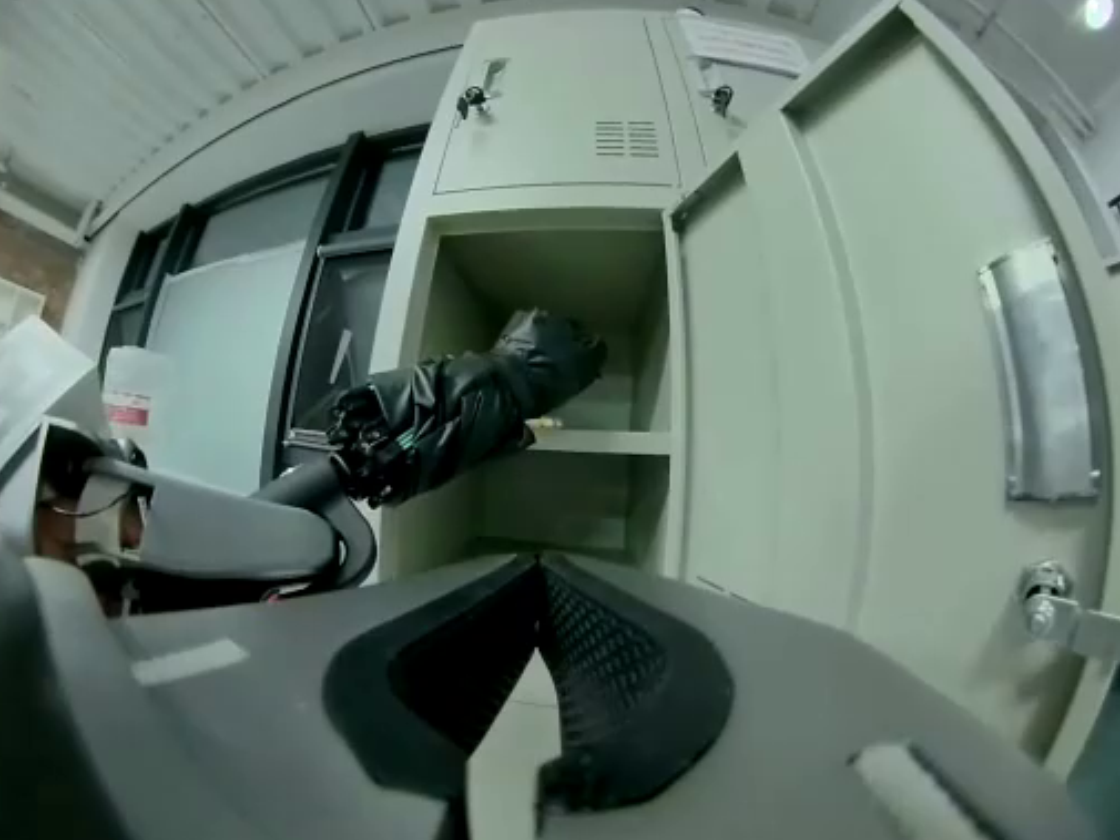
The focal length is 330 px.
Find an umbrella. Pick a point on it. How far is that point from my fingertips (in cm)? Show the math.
Where the fingertips would meet: at (519, 547), depth ~ 10.7 cm
Umbrella: at (413, 428), depth ~ 16.4 cm
Forward = object depth - fingertip depth = 16.4 - 10.7 = 5.7 cm
Right of the fingertips ~ -5.7 cm
Down from the fingertips ~ -3.3 cm
Total distance = sqrt(forward**2 + right**2 + down**2) = sqrt(5.7**2 + (-5.7)**2 + (-3.3)**2) = 8.7 cm
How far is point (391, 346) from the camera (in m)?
0.29
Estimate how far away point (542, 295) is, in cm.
51.5
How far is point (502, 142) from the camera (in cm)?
32.0
